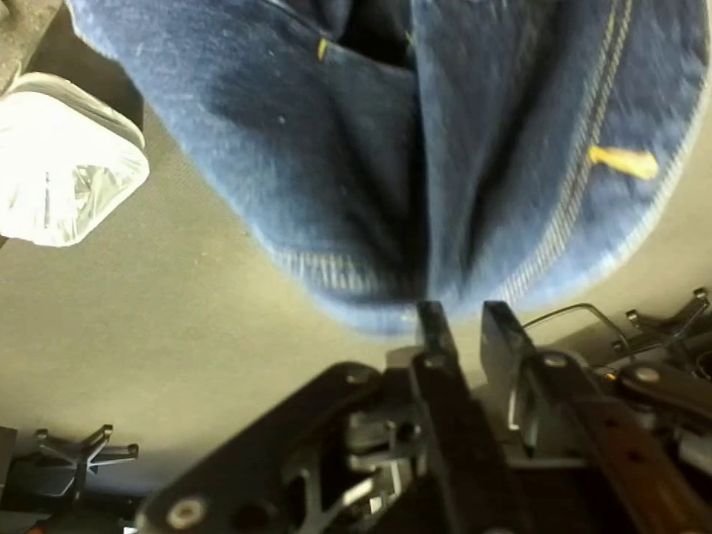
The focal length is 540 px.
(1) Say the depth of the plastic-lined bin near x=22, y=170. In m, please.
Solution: I'd say 1.112 m.
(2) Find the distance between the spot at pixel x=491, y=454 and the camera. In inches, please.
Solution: I'd estimate 3.5 in.
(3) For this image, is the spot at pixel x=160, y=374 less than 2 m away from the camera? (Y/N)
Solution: N
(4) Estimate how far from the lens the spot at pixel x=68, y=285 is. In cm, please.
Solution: I'd say 208.9 cm.
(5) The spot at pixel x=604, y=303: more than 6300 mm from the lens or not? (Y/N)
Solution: N
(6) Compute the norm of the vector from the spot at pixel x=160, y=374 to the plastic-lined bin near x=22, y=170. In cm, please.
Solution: Roughly 171.6 cm.
